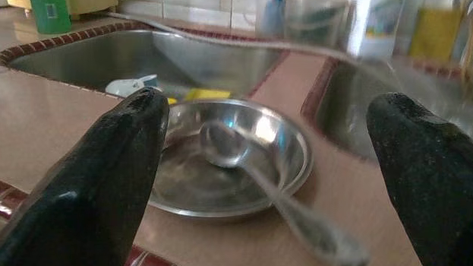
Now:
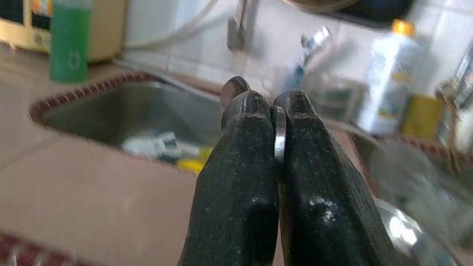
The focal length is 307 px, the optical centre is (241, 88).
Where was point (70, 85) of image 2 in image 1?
[52, 35]
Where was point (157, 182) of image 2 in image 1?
[60, 101]
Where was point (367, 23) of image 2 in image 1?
out of view
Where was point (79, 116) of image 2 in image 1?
[60, 62]
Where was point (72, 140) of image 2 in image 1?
[12, 74]
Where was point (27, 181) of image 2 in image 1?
out of view
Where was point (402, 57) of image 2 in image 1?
out of view
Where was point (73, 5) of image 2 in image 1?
out of view
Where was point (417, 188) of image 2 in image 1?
hidden
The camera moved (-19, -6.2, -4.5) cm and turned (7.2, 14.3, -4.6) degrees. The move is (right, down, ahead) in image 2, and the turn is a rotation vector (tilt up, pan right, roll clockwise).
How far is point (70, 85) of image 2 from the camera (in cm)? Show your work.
Same point in image 1: (52, 35)
Lens distortion: small
With the camera's turn undone = (52, 35) rotated by (-7.2, -14.3, 4.6) degrees = (-66, 46)
Disparity in x = -66 - 70 = -136 px
Pixels from centre = -66 - 241 = -307 px
Depth = (focal length * move right - pixels from centre * move ahead) / disparity = (307 * (-19) - (-307) * (-4.5)) / (-136) = (-5833 - 1381.5) / (-136) = -7214.5 / (-136) = 53.0 cm
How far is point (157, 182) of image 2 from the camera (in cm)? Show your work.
Same point in image 1: (60, 101)
Lens distortion: small
With the camera's turn undone = (60, 101) rotated by (-7.2, -14.3, 4.6) degrees = (-70, 126)
Disparity in x = -70 - 157 = -227 px
Pixels from centre = -70 - 241 = -311 px
Depth = (focal length * move right - pixels from centre * move ahead) / disparity = (307 * (-19) - (-311) * (-4.5)) / (-227) = (-5833 - 1399.5) / (-227) = -7232.5 / (-227) = 31.9 cm
